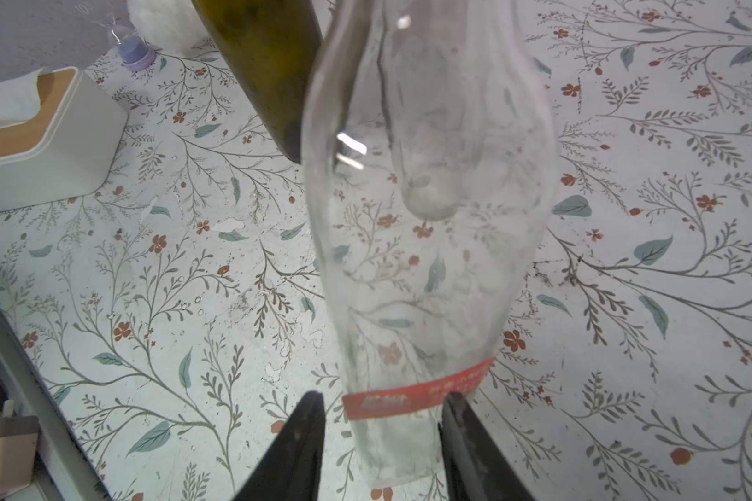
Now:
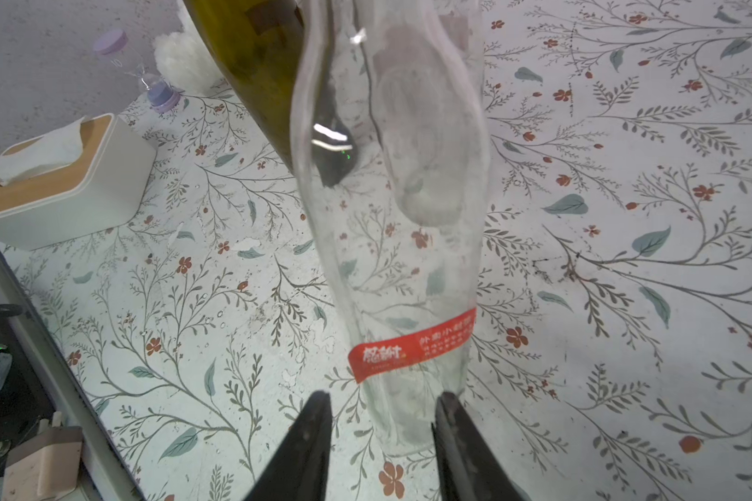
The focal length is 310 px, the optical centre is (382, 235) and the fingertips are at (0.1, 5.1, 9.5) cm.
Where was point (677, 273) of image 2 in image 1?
[676, 283]
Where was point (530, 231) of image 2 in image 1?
[532, 231]
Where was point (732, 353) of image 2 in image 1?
[726, 367]
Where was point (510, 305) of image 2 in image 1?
[509, 307]
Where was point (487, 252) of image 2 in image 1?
[488, 250]
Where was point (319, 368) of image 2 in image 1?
[306, 363]
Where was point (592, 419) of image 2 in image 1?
[587, 427]
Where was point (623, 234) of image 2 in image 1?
[626, 240]
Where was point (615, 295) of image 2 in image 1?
[614, 303]
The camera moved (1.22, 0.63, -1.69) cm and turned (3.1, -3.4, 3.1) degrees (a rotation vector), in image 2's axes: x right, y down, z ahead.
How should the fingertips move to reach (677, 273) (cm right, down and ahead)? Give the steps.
In image 1: (676, 283)
Lens distortion: small
With the camera's turn undone = (676, 283) rotated by (-3.1, 3.4, -3.1) degrees = (719, 286)
Parallax in x = 719 - 677 = 42 px
Pixels from centre = 719 - 382 = 337 px
Depth = (focal length · move right - pixels from centre · move ahead) / parallax = (310 · 1.22 - 337 · (-1.69)) / 42 = (378.2 - (-569.53)) / 42 = 947.73 / 42 = 22.6 cm
Right of the camera ≈ 21.6 cm
Down from the camera ≈ 2.6 cm
From the fingertips = (right, down, depth) - fingertips = (21.6, 2.6, 22.6) - (0.1, 5.1, 9.5) = (21.5, -2.5, 13.1) cm
Would closing now pinch that exact spot? no
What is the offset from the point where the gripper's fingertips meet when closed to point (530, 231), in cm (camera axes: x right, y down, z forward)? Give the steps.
In image 1: (532, 231)
Lens distortion: small
With the camera's turn undone = (532, 231) rotated by (-3.1, 3.4, -3.1) degrees = (555, 239)
Parallax in x = 555 - 530 = 25 px
Pixels from centre = 555 - 382 = 173 px
Depth = (focal length · move right - pixels from centre · move ahead) / parallax = (310 · 1.22 - 173 · (-1.69)) / 25 = (378.2 - (-292.37)) / 25 = 670.57 / 25 = 26.8 cm
Right of the camera = (x - centre x) · depth / focal length = (530 - 382) · 26.8 / 310 = 12.8 cm
Down from the camera = (y - centre y) · depth / focal length = (231 - 235) · 26.8 / 310 = -0.3 cm
From the fingertips = (right, down, depth) - fingertips = (12.8, -0.3, 26.8) - (0.1, 5.1, 9.5) = (12.7, -5.4, 17.3) cm
Would closing now pinch that exact spot? no
